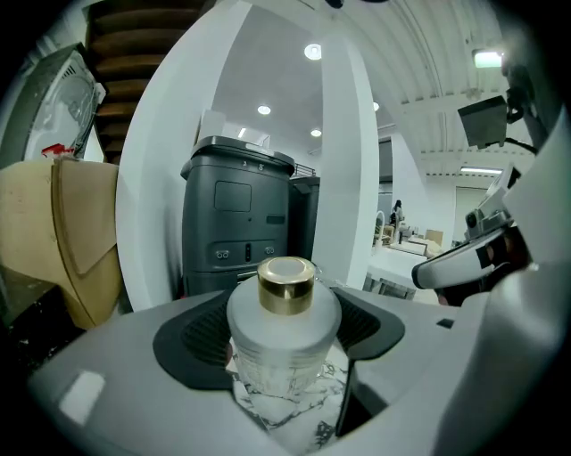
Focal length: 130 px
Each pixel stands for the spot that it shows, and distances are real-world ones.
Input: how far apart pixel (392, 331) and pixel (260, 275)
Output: 7.4 cm.
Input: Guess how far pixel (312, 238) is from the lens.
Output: 98.1 cm.
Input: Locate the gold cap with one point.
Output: (286, 284)
